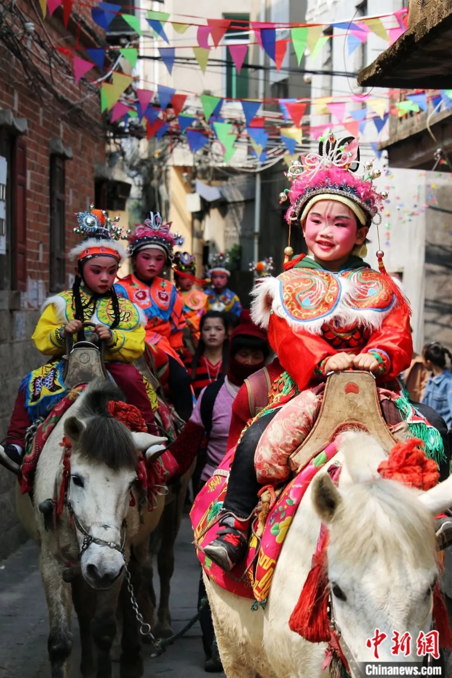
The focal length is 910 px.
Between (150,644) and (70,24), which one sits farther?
(70,24)

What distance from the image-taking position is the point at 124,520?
4965mm

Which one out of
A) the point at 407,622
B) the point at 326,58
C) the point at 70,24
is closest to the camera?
the point at 407,622

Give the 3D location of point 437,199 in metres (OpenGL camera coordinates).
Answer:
(3.27, 2.15, -14.09)

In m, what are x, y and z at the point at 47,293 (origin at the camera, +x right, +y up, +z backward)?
(-2.04, 0.52, -10.42)

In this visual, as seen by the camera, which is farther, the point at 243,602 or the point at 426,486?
the point at 243,602

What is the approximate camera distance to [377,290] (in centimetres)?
393

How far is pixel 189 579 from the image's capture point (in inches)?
327

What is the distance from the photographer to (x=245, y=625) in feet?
12.5

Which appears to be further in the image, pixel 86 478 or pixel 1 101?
pixel 1 101

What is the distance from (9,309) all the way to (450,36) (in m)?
5.74

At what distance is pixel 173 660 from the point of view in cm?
636

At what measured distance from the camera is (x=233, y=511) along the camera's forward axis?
3.82 m

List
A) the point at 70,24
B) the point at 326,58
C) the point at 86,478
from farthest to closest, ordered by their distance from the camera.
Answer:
the point at 326,58 > the point at 70,24 > the point at 86,478

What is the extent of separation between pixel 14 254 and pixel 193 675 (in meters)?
4.79

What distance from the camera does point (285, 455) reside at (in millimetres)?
3570

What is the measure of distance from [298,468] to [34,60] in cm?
755

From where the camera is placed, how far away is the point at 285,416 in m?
3.58

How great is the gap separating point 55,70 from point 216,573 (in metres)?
7.58

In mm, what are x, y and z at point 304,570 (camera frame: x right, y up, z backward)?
(278, -826, -3260)

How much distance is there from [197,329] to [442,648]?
10506 mm

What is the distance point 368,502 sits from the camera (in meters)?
2.75

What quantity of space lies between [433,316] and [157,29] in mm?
7223
